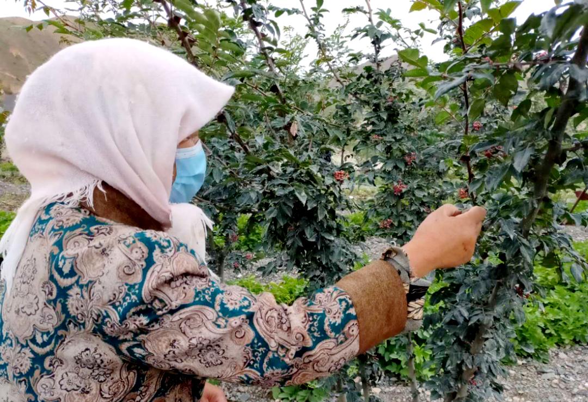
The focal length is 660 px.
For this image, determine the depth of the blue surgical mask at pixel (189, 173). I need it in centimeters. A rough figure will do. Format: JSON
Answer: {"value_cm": 104}
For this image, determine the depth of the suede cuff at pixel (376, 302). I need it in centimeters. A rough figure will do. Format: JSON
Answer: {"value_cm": 88}
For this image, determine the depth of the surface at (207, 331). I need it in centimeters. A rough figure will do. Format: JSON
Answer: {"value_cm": 81}
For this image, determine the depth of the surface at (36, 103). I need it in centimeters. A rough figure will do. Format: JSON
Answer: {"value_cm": 88}
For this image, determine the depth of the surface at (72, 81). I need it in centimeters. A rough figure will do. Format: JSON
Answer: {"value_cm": 87}
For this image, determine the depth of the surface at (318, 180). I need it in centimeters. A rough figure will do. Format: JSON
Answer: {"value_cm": 135}
